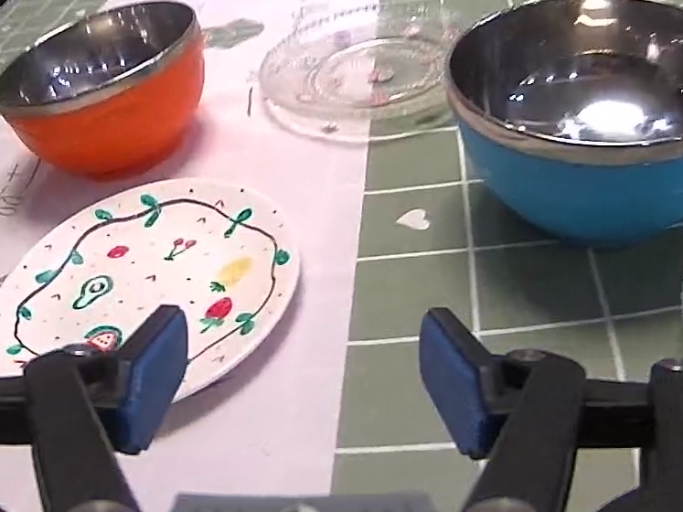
### If you guide a person facing the camera toward the orange steel-lined bowl located at (105, 91) by clock directions, with 12 straight ahead, is it closer to 9 o'clock or 3 o'clock?
3 o'clock

### If the camera panned right, would the orange steel-lined bowl located at (105, 91)'s distance from the centre of the view grow?
Yes

